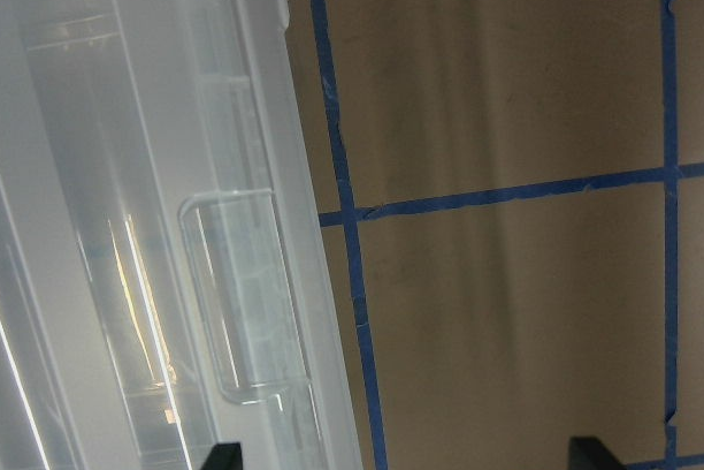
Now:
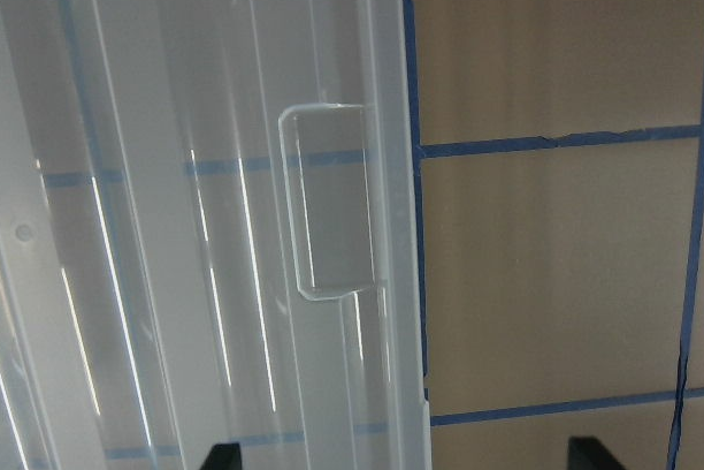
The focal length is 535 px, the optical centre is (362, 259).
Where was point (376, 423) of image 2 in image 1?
hidden
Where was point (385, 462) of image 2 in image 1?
out of view
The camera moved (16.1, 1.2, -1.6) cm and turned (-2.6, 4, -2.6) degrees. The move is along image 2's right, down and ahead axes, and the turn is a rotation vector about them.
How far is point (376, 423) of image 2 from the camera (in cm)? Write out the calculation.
Match in image 1: hidden, so can't triangulate
Depth: about 48.2 cm
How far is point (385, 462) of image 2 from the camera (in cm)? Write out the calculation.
Match in image 1: out of view, so can't triangulate
Depth: about 49.4 cm
